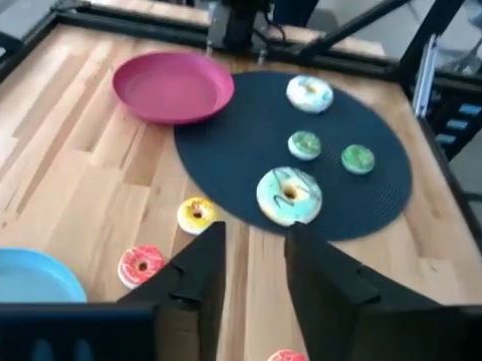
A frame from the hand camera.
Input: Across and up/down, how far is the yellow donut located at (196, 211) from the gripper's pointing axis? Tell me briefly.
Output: The gripper should go 2.1 in left and 4.3 in down.
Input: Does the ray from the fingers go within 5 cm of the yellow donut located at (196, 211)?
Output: No.
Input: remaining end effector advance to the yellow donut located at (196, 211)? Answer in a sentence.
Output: The axial distance from the jaws to the yellow donut located at (196, 211) is 10.3 in.
